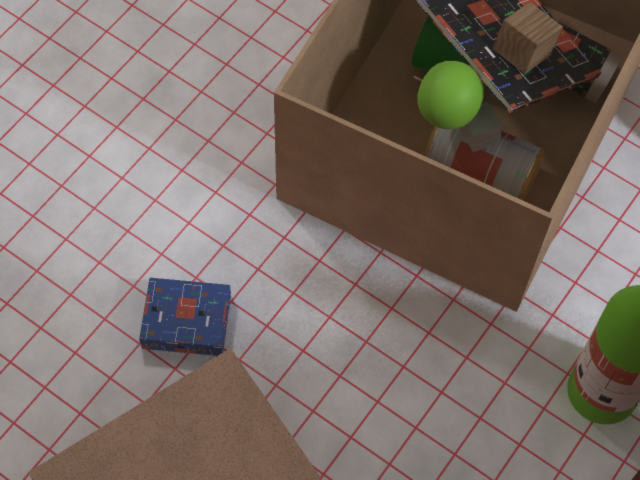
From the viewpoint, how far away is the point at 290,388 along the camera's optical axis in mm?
1389

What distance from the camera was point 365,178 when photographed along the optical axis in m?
1.350

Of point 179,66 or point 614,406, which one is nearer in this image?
point 614,406

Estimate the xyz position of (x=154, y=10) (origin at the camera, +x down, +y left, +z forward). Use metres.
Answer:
(-0.283, 0.204, 1.608)

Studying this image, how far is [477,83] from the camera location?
54.07 inches

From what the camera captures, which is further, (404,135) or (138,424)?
(404,135)

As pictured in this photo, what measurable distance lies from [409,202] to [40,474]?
0.459 m

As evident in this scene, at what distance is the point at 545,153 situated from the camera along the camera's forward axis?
1.522 metres

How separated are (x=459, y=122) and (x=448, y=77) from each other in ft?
0.164

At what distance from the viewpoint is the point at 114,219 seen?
4.844ft

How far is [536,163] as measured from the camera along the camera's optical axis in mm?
1442

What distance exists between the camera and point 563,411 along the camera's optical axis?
1382 millimetres

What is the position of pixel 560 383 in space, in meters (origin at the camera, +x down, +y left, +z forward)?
(0.153, -0.257, 1.397)

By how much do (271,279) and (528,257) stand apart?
29.4cm

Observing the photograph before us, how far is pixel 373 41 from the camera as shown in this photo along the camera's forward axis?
61.88 inches

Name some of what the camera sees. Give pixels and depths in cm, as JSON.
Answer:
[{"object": "cube", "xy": [482, 129], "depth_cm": 141.5}]

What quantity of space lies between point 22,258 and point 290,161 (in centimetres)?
32.1

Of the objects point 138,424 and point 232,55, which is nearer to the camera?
point 138,424
